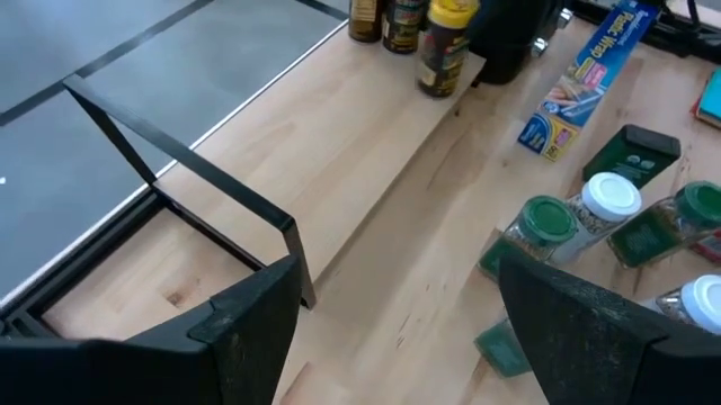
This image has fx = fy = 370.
Operator: If the white-lidded jar at column 606, row 203 must leave the photo by the nearest side, which way does it travel, right or left?
Robot: right
Operator: If the camera had to dodge the green-lidded jar at column 682, row 218, which way should it dodge, right or left?
Robot: left
